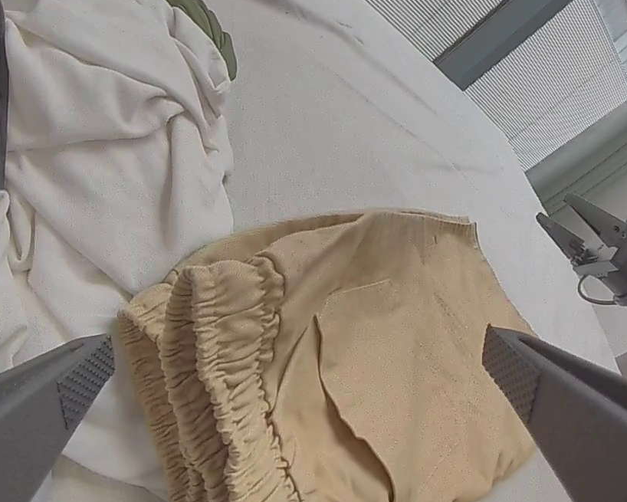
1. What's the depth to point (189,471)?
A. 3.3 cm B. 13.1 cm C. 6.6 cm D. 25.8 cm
B.
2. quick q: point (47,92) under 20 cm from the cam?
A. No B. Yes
B.
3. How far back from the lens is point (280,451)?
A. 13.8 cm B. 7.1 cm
A.
